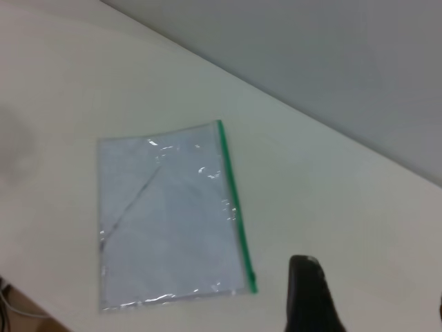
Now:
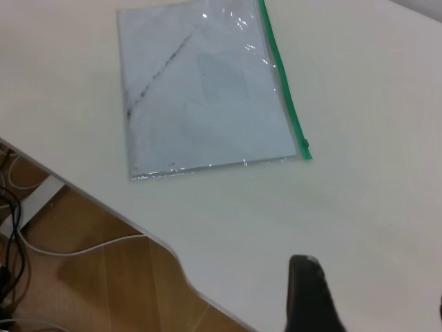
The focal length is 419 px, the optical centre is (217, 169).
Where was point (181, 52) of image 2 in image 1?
[151, 184]
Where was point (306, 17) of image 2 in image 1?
[261, 149]
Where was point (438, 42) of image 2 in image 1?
[371, 175]
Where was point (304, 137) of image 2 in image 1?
[253, 270]
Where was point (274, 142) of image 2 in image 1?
[226, 274]
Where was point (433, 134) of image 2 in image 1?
[359, 268]
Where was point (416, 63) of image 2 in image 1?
[350, 197]
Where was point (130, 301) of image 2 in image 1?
out of view
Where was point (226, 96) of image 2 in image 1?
[187, 228]
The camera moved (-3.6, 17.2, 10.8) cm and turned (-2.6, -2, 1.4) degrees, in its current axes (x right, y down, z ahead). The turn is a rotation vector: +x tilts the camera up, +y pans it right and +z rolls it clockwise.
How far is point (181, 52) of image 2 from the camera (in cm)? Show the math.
Match in image 1: (151, 184)
Lens distortion: small
Without the rotation = (151, 184) rotated by (2.6, 2, -1.4) degrees = (166, 166)
Shift in y = 166 − 52 = 114 px
Pixels from centre = 166 − 169 = -3 px
Depth = (focal length × move down − pixels from centre × move ahead) / shift = (419 × 17.2 − (-3) × 10.8) / 114 = (7206.8 − (-32.4)) / 114 = 7239.2 / 114 = 63.5 cm
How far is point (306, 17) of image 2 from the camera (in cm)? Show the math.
Match in image 1: (261, 149)
Lens distortion: small
Without the rotation = (261, 149) rotated by (2.6, 2, -1.4) degrees = (275, 129)
Shift in y = 129 − 17 = 112 px
Pixels from centre = 129 − 169 = -40 px
Depth = (focal length × move down − pixels from centre × move ahead) / shift = (419 × 17.2 − (-40) × 10.8) / 112 = (7206.8 − (-432)) / 112 = 7638.8 / 112 = 68.2 cm
